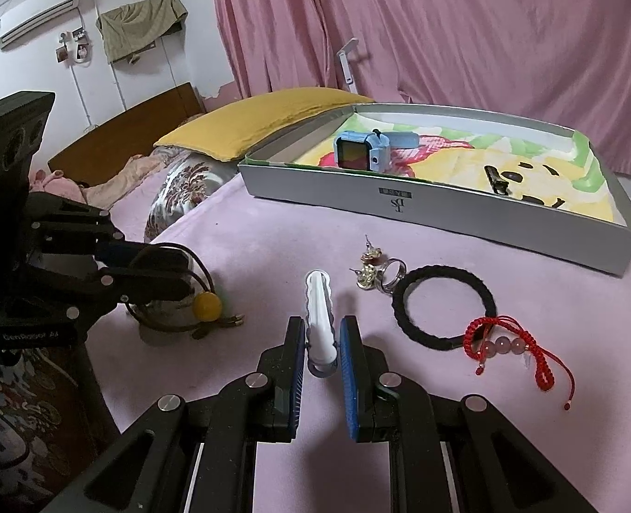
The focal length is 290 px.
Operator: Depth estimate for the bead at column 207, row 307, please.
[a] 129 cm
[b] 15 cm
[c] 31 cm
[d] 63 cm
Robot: b
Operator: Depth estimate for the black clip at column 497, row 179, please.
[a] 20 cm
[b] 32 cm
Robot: a
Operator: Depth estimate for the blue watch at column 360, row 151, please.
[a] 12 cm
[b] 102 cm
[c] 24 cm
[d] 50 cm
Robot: c
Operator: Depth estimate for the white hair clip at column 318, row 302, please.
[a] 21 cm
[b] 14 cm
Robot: b
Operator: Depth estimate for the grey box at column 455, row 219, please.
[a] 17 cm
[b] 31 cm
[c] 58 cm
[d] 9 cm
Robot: a
